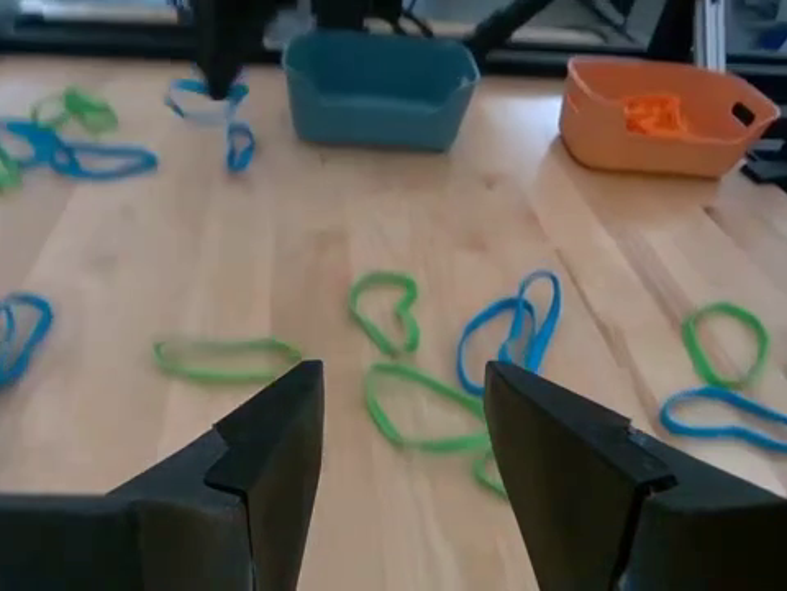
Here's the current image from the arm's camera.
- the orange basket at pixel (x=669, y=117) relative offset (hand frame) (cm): right by 24.8, then up by 4.9, then forward by 37.0
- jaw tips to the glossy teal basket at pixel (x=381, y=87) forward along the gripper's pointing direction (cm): 42.7
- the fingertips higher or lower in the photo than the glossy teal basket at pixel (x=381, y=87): lower
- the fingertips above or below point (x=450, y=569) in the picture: above
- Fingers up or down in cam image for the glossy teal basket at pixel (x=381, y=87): up
